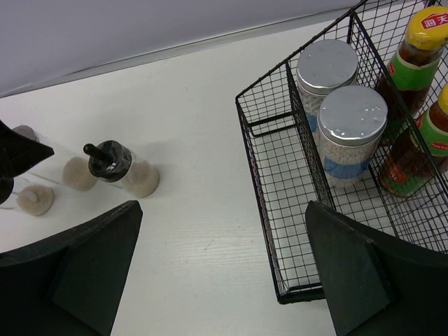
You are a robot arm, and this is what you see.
How long is a straight line from the fingertips to the basket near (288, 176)?
0.298 m.
How far away does the yellow-capped sauce bottle near (413, 66) sit from the point where this was shot?
0.231 m.
Is the gripper to the left of the yellow-capped sauce bottle near (413, 66) in the image? Write 1 for yes and 0 for no.
1
